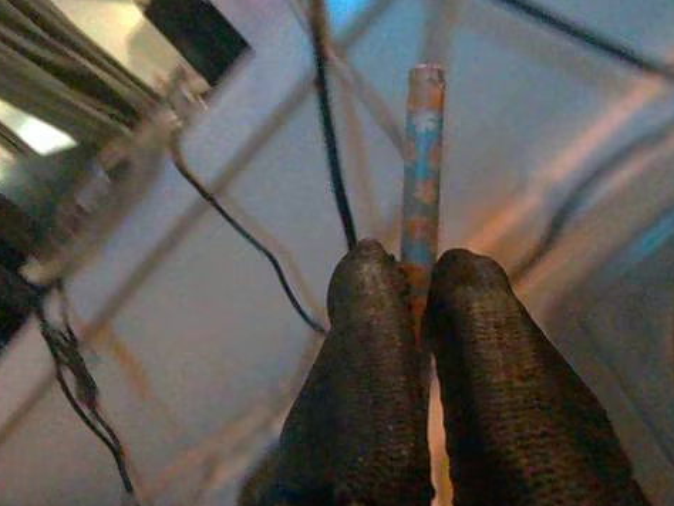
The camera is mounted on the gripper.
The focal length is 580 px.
So how far away from us is the thin patterned stick located at x=420, y=152 in this picture? In mm, please.
It's about 107 millimeters away.

In terms of depth, which comes first from the camera: the surface at x=34, y=459 or the surface at x=376, y=461?
The surface at x=376, y=461 is closer to the camera.

Please compare the surface at x=542, y=248 and the surface at x=147, y=499 and say which is nearer to the camera.
The nearer one is the surface at x=542, y=248.

I want to know how far the surface at x=249, y=40 is from the camera. In mm, please.
The depth is 410 millimeters.

How far is it from the thin patterned stick located at x=420, y=152 over to the surface at x=249, y=40? In mm, please.
Just about 340 millimeters.

